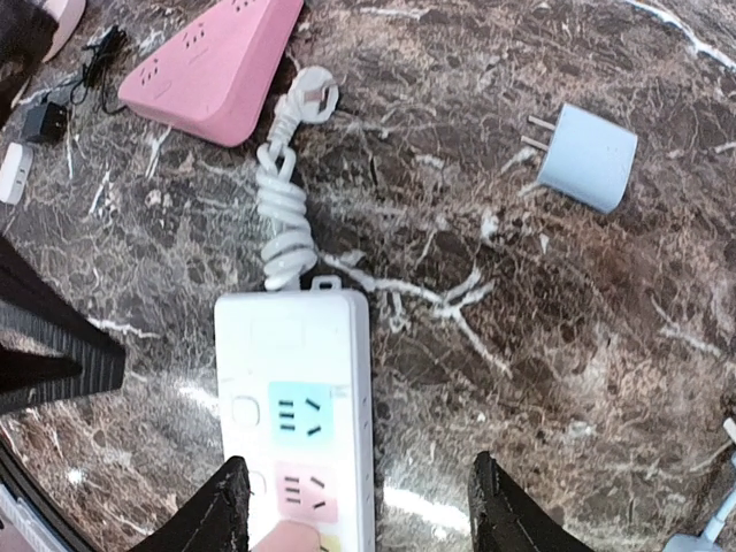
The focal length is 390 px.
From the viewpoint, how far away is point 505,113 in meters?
0.20

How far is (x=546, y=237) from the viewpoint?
0.615 ft

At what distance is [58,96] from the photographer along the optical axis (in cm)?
31.1

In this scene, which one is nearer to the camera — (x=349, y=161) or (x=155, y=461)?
(x=349, y=161)

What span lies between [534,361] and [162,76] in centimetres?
28.4

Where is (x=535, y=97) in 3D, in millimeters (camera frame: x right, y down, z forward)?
(101, -102, 192)

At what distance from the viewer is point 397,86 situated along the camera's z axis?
0.701 feet

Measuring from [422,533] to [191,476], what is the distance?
157mm

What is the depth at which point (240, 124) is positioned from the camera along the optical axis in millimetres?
202

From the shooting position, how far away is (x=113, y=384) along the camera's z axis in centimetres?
11.7

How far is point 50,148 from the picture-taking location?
0.30 metres

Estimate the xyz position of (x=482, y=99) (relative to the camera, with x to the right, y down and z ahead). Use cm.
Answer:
(7.1, -10.0, 20.0)

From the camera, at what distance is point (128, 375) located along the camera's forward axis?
0.823ft

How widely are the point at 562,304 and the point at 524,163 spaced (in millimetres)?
77

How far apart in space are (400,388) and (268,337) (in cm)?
7.3

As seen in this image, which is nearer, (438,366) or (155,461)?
(438,366)

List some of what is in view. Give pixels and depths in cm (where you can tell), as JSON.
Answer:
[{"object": "white power strip", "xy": [297, 414], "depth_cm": 18.3}, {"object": "dark brown white-veined marble tabletop", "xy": [598, 334], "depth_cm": 17.7}, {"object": "pink plug", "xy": [293, 538]}, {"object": "pale blue plastic charger", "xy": [589, 156], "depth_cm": 15.8}]
